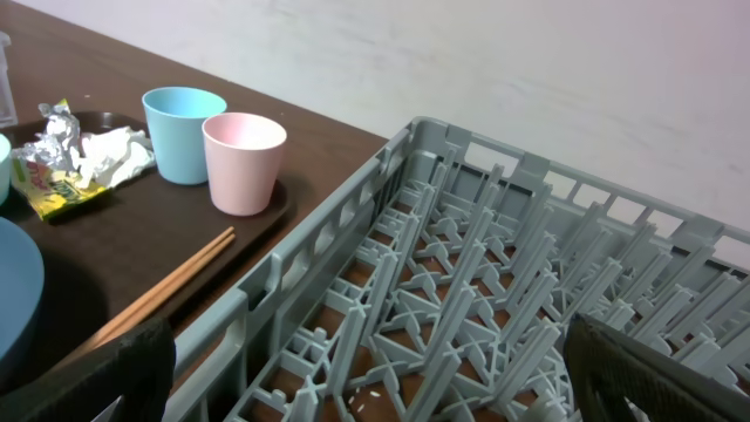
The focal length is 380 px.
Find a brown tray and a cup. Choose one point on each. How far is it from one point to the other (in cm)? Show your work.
Brown tray: pixel (115, 244), depth ≈ 31.5 cm
Cup: pixel (181, 107), depth ≈ 39.3 cm
Offset in the image plane ≈ 13.6 cm
Depth offset = 39.3 − 31.5 = 7.8 cm
Straight-line distance = √(offset in the image plane² + depth offset²) = √(13.6² + 7.8²) = 15.7 cm
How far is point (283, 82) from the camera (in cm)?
65.9
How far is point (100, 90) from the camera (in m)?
0.545
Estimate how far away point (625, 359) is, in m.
0.071
